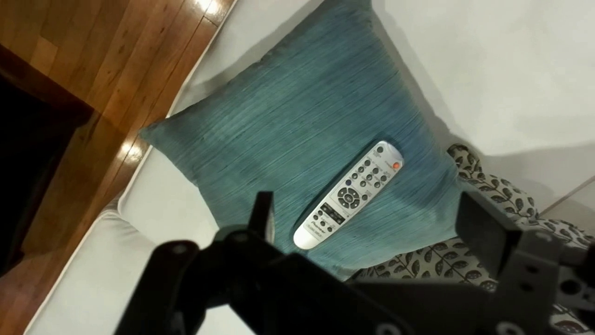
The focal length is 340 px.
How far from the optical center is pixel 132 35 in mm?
996

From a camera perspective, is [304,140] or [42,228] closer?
[304,140]

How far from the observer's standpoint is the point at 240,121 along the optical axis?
1.360 feet

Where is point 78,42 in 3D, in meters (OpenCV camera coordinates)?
(-0.663, -0.376, 1.021)

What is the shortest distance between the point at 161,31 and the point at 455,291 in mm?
1085

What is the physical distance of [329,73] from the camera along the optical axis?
0.398m

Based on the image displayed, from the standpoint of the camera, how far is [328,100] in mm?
400

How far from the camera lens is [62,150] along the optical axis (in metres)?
1.141

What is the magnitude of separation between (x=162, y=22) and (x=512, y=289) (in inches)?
42.91

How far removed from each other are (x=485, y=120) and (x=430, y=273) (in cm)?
24.6

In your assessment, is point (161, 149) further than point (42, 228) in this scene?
No

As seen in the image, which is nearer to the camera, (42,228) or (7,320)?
(42,228)

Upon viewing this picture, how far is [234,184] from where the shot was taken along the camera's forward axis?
1.436 ft

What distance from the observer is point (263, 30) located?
493mm

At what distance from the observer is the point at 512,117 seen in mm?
511

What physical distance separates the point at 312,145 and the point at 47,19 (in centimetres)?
104.7

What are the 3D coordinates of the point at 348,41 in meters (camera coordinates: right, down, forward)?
(0.056, -0.147, 0.397)
